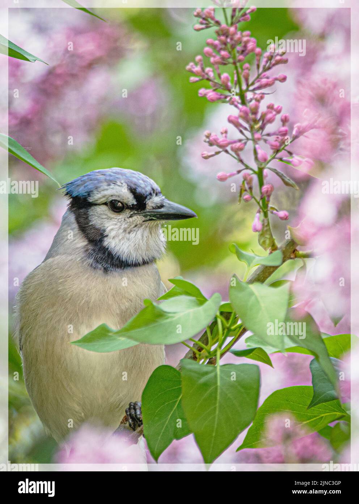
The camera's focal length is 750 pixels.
Give your best guess for how wide the lilac flower cluster near x=246, y=110 is. -> approx. 5.1cm
What is the true length of the heart-shaped leaf near x=162, y=322, not its size in pixels? -> approx. 6.1cm
From the image, estimate how long the lilac flower cluster near x=246, y=110 really is. -> approx. 11.3cm
please estimate depth for the blue jay -> approx. 43.1cm
What's the range from the camera to the heart-shaped leaf near x=162, y=322? -> approx. 30.8cm
